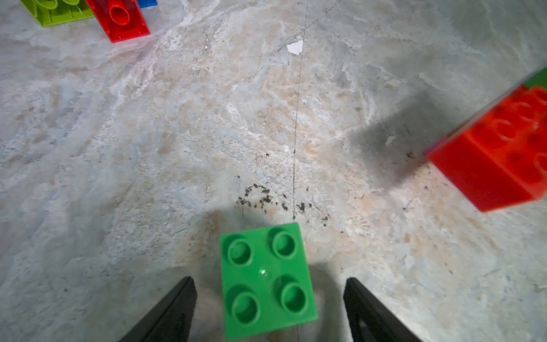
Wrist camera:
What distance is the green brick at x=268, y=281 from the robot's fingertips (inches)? 1.2 inches
